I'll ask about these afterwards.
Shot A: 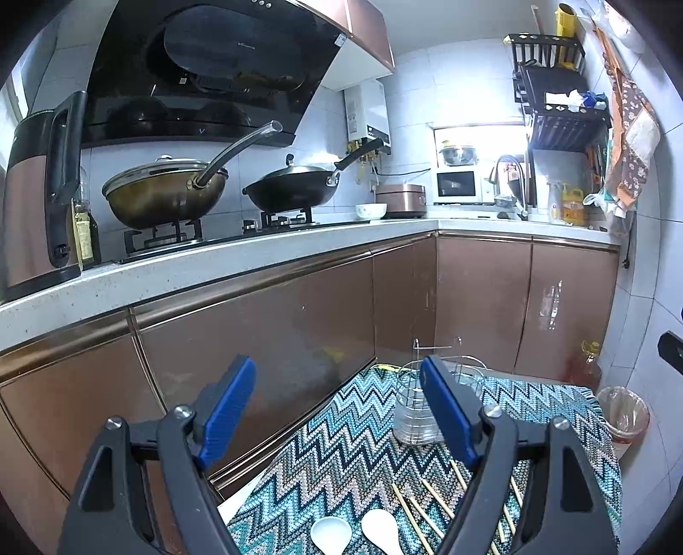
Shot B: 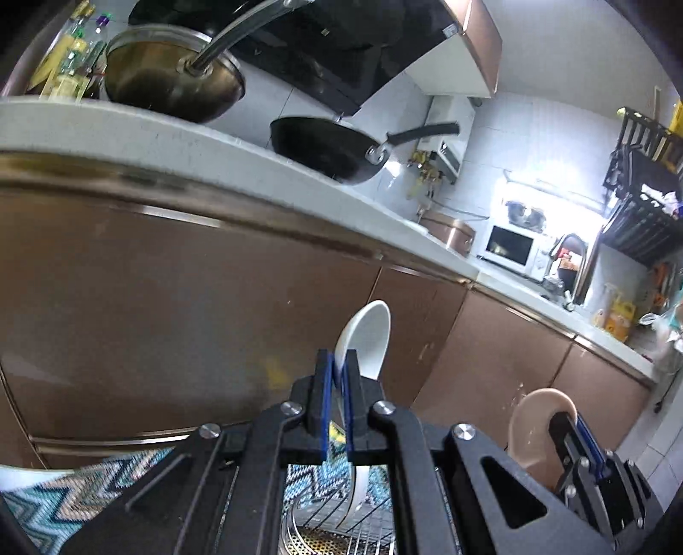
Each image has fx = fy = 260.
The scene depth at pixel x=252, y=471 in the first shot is 15.1 in.
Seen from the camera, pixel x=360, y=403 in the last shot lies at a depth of 3.3 in.
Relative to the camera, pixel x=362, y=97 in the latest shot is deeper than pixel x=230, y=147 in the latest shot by 22.4 in.
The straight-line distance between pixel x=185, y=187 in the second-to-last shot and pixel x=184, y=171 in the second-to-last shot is 1.4 in.
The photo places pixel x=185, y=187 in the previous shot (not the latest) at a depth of 17.0 in.
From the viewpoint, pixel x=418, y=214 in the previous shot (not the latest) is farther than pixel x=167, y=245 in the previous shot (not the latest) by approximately 40.3 in.
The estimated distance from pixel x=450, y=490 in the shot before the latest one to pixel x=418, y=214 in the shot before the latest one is 57.5 in.
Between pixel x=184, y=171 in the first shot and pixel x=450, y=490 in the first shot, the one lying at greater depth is pixel x=184, y=171 in the first shot.
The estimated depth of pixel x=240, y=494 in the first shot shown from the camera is 11.2 in.
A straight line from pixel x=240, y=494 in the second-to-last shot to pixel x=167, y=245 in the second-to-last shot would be 19.2 in long.
